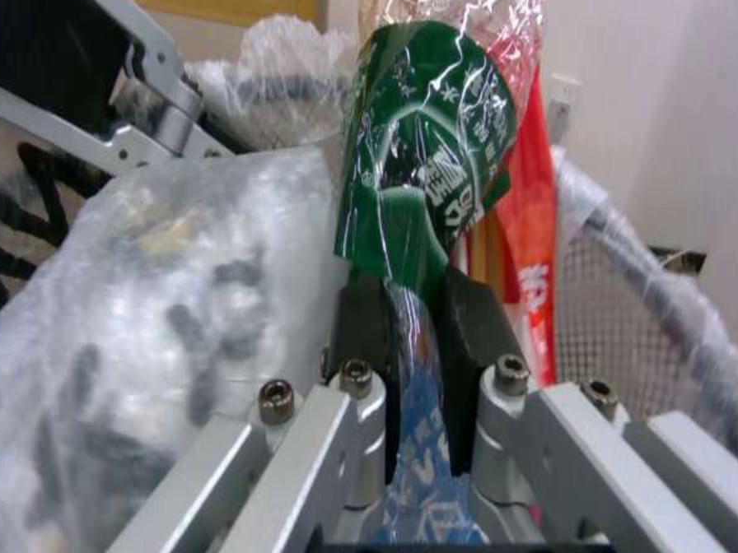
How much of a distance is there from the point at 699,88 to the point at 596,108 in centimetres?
30.7

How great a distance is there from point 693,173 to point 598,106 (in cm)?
39.7

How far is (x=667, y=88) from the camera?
1131 millimetres

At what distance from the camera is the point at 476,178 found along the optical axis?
0.112 meters

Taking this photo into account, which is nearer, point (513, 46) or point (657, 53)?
point (513, 46)

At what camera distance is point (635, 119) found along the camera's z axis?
3.784 ft

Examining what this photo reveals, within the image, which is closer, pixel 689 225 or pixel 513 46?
pixel 513 46

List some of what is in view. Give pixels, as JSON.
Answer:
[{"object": "red wrapper", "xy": [527, 234]}, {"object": "bottle", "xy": [424, 167]}]

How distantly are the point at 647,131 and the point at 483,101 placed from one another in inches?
53.19

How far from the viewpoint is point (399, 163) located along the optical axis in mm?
107

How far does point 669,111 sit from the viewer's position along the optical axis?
1155 millimetres

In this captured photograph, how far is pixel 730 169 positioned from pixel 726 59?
0.269 metres

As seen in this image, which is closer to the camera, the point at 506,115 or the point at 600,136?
the point at 506,115

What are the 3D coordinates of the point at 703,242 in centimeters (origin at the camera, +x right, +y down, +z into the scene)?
(112.4, -8.6, 132.9)

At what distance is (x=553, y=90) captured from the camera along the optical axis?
107.4 centimetres

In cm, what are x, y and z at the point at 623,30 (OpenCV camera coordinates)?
(68.1, -49.3, 106.5)

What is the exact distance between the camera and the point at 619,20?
1.056 meters

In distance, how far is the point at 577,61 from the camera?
1.082m
